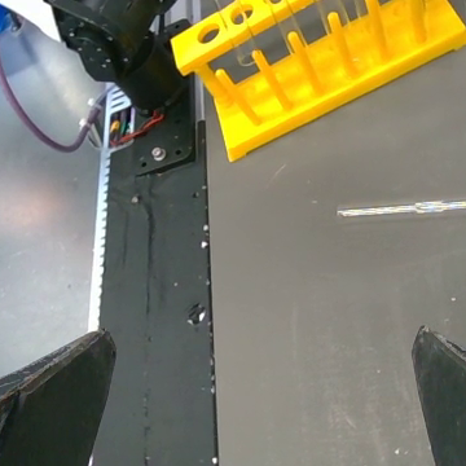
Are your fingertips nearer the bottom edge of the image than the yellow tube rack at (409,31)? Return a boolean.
True
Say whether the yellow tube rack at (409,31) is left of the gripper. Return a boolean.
False
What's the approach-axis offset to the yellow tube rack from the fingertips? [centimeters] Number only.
36.1
